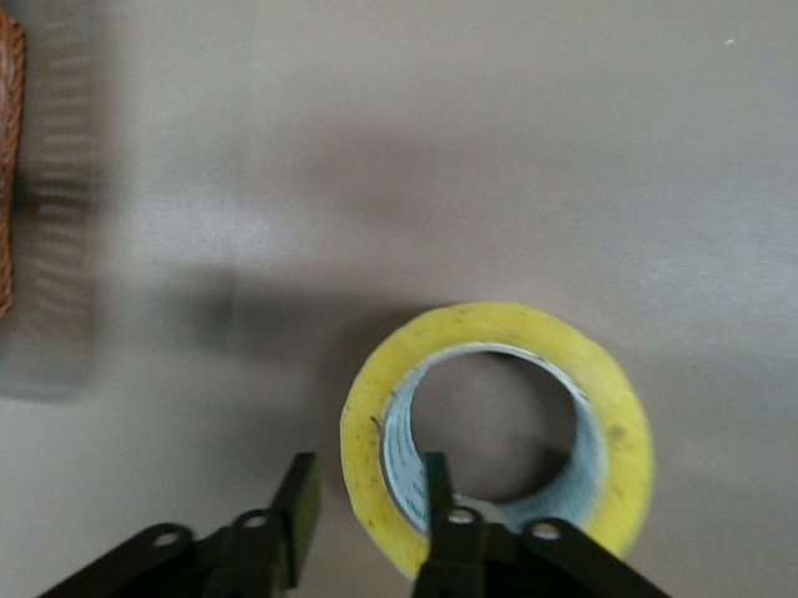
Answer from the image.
**Operator question: how far should I jog the arm left/right and up/down to center on the tape located at (600, 492)? [millimetres] A rough figure will do. Use a full sentence.**
The in-plane displacement between the gripper axis and the tape located at (600, 492) amounts to 81 mm to the right and 9 mm down.

**depth of the tape located at (600, 492)
[millimetres] A rough figure will do. Use a full sentence.**
The distance between the lens and the tape located at (600, 492) is 170 mm.

